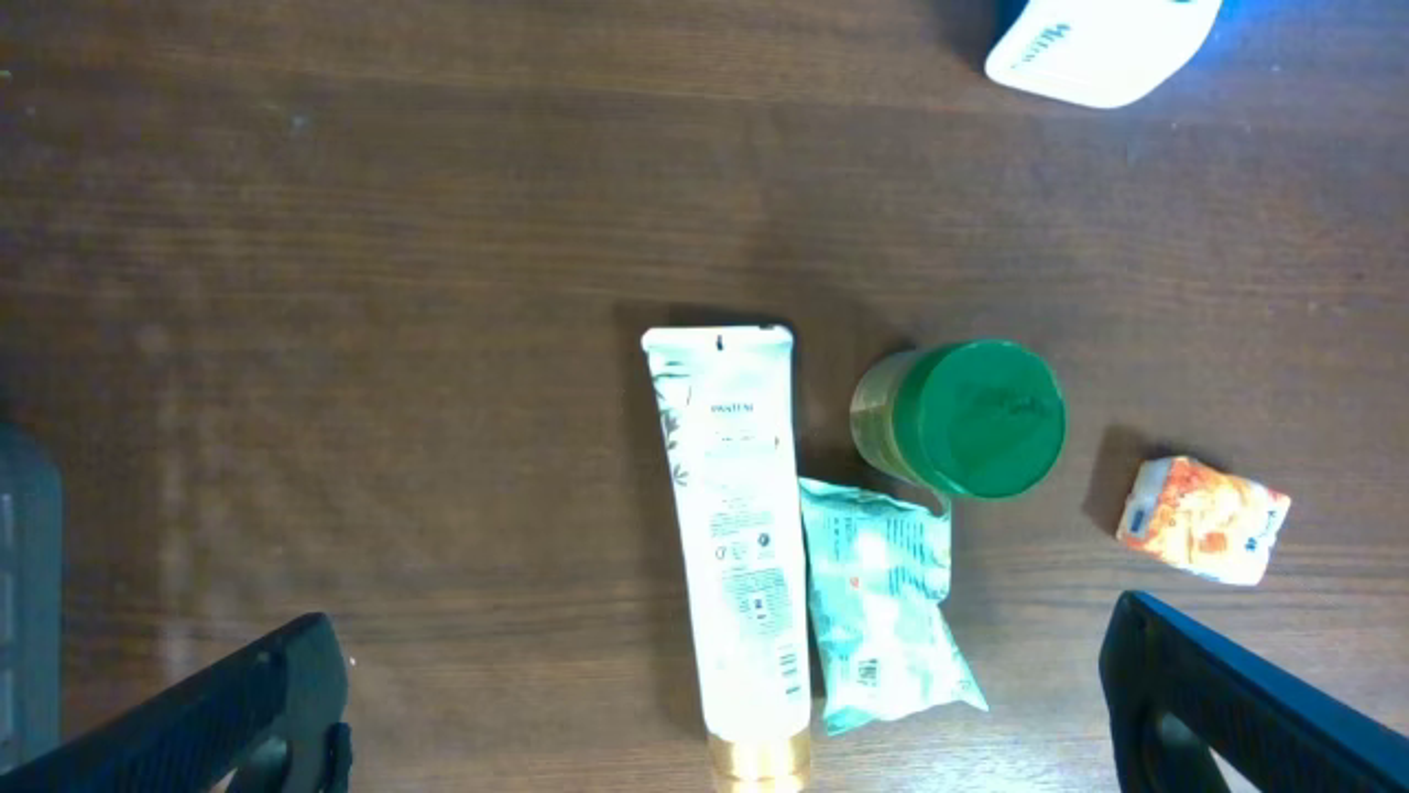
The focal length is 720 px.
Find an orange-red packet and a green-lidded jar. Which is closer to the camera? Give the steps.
Orange-red packet: pixel (1200, 518), depth ≈ 36.5 cm
Green-lidded jar: pixel (956, 406), depth ≈ 28.9 cm
Depths: 28.9 < 36.5
Closer: green-lidded jar
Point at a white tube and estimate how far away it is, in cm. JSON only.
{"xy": [721, 366], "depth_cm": 34.0}
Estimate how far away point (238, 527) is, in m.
0.33
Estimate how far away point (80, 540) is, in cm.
32.1
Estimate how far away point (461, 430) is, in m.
0.34
